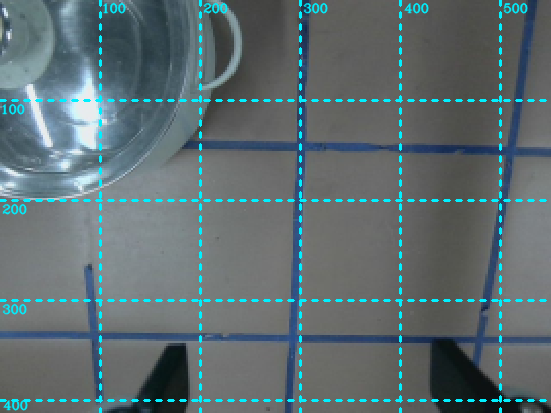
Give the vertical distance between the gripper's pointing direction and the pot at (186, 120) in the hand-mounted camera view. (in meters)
0.116 m up

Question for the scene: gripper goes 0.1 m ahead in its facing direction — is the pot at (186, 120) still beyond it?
Yep

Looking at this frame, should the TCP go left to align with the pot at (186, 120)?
Yep

